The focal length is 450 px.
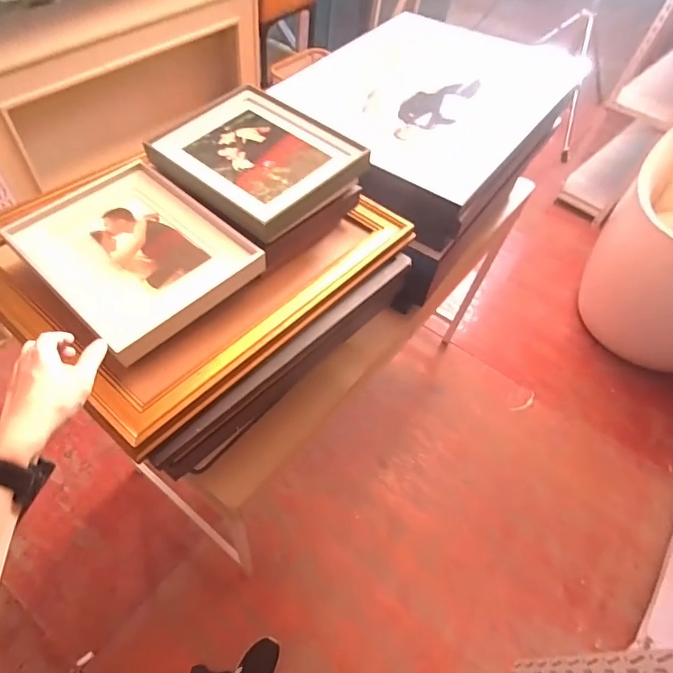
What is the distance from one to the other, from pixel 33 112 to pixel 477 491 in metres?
2.298

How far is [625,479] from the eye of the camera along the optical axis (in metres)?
1.589

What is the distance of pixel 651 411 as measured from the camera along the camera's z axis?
1794 mm

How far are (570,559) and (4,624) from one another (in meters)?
1.848

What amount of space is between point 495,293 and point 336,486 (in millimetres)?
1327

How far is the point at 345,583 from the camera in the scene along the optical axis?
4.456 ft

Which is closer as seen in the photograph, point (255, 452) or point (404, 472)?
point (255, 452)

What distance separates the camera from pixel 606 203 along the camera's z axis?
248.5 centimetres

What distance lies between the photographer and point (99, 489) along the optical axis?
4.940ft

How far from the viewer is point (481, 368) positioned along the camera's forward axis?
1963mm

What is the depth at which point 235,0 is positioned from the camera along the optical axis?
7.502 ft

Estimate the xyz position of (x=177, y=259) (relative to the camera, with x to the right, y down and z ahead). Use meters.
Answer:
(-0.229, -0.105, 0.635)

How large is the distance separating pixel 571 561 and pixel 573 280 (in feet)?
5.407

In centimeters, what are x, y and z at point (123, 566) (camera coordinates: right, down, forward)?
(-70.2, 76.0, 132.4)

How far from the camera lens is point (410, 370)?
6.270ft

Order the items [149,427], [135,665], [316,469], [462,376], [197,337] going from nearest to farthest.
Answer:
[149,427] < [197,337] < [135,665] < [316,469] < [462,376]

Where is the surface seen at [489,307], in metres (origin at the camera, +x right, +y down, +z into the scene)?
(0.732, -0.118, 2.308)

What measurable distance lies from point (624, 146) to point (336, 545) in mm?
2343

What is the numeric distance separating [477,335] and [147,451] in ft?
6.350

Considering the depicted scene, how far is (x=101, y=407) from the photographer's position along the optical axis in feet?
1.612

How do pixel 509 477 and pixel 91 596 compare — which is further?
pixel 509 477

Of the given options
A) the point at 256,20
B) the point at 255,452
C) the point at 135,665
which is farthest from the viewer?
the point at 256,20
